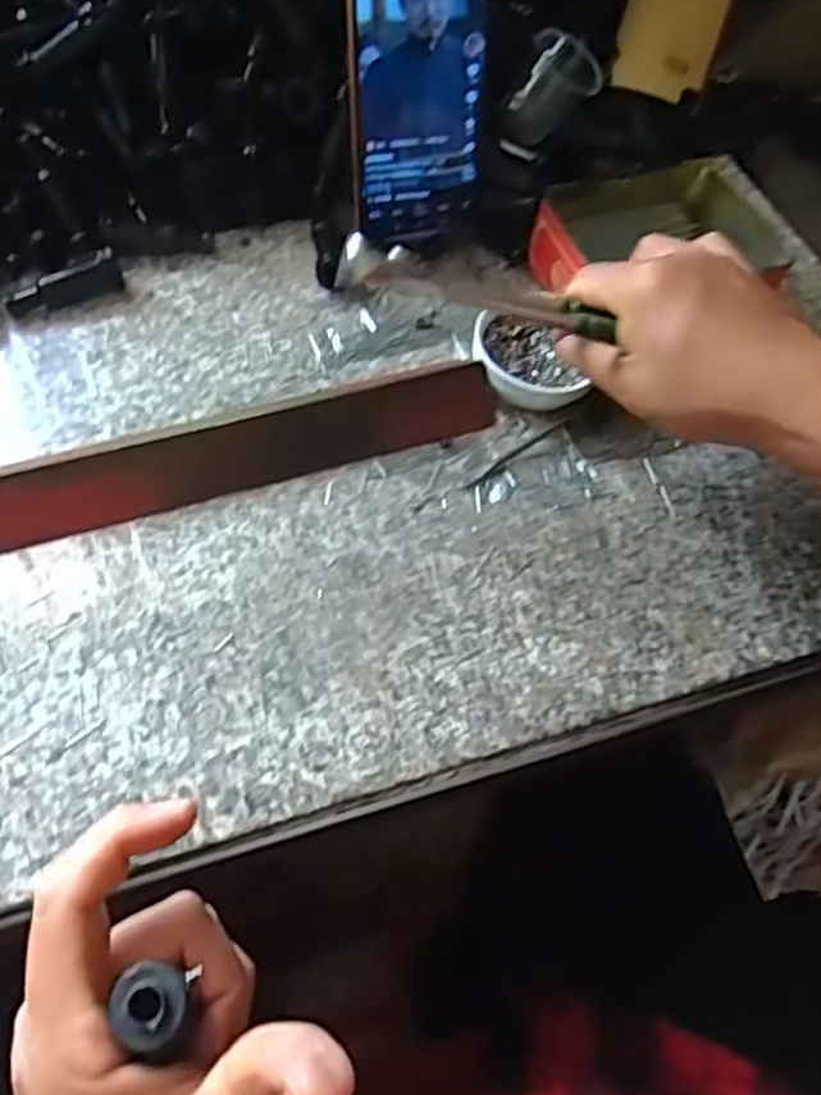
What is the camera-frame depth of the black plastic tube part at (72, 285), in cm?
46.1
